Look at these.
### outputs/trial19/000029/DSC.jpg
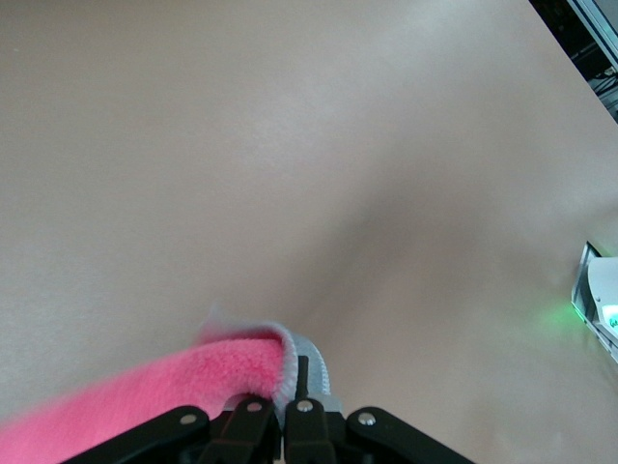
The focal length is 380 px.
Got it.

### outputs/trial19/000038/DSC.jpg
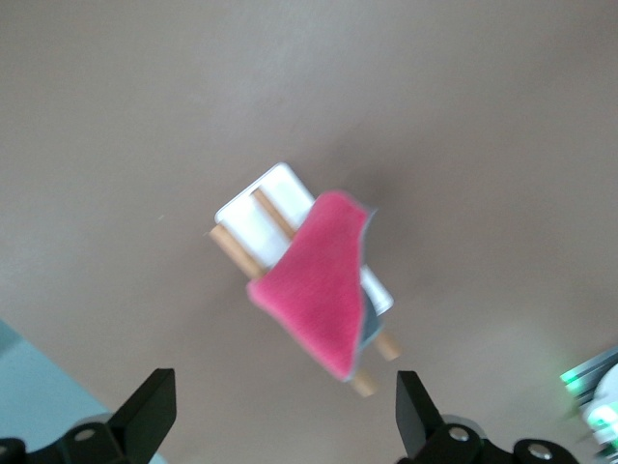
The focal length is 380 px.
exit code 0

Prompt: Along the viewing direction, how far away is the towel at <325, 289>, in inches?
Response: 12.7 in.

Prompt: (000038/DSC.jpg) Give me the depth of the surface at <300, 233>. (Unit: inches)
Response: 13.6 in.

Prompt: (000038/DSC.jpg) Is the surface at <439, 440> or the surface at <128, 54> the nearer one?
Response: The surface at <439, 440>.

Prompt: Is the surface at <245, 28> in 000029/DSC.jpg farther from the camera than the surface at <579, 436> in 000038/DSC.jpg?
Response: No.

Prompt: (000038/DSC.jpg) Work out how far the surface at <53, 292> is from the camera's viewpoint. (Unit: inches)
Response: 18.9 in.

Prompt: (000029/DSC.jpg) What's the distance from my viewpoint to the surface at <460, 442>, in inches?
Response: 18.4 in.

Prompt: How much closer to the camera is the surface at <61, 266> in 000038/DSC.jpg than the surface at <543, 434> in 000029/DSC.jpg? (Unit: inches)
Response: 3.0 in.

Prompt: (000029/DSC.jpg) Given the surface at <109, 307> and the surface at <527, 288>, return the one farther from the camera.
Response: The surface at <527, 288>.

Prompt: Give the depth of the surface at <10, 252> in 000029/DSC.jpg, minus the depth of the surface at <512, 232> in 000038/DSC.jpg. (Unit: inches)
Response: -7.0 in.

